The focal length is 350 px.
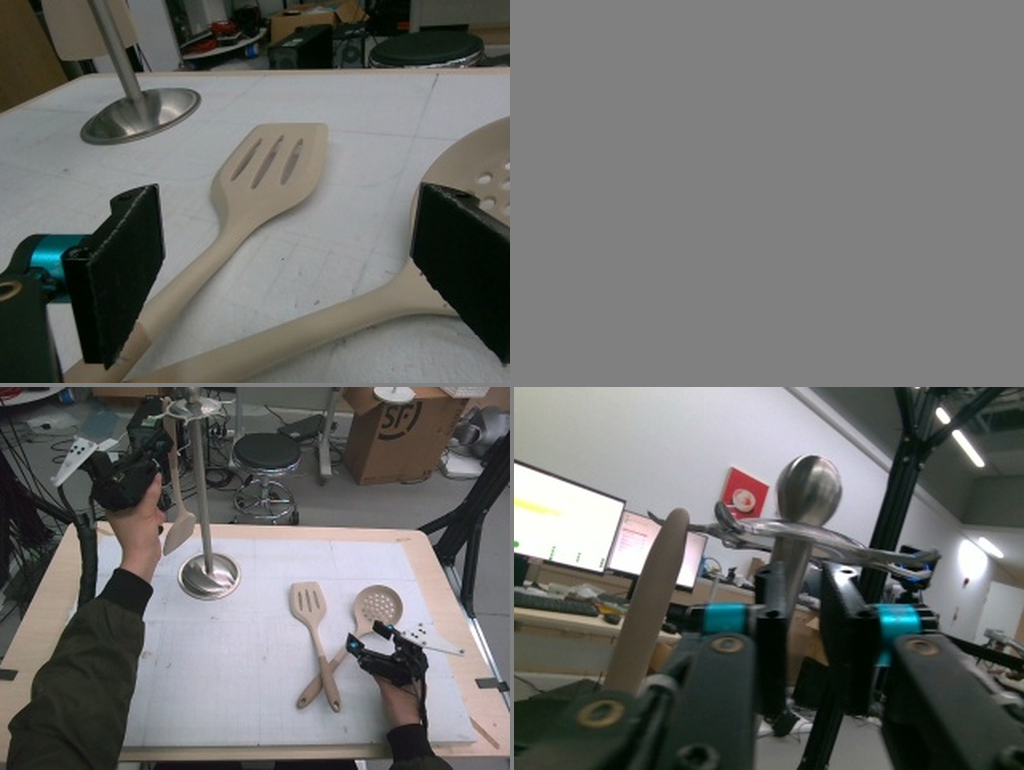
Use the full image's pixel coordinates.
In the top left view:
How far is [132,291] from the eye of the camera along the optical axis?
0.265ft

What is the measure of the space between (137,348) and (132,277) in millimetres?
75

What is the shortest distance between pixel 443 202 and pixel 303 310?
0.319 feet

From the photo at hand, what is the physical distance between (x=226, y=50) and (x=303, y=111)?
8.828ft

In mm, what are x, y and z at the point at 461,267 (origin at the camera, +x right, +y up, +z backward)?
(48, -18, -81)

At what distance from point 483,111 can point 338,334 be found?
23.4cm

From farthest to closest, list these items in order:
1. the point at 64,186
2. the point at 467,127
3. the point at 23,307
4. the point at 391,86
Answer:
the point at 391,86 > the point at 64,186 > the point at 467,127 > the point at 23,307

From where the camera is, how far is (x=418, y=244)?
0.324 ft

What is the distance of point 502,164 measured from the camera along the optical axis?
172mm

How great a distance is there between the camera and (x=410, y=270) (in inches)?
6.26

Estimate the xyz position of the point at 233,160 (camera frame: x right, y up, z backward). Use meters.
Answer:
(-0.016, 0.023, -0.259)

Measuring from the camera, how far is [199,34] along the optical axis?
2913 mm

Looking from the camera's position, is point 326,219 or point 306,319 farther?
point 326,219

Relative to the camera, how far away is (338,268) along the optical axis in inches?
7.05

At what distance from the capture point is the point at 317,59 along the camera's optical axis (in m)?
1.753

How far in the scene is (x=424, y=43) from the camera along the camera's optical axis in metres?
1.067

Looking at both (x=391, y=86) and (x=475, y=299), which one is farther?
(x=391, y=86)

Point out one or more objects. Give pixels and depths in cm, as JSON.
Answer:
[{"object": "slotted spatula", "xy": [273, 170], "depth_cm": 23.6}]
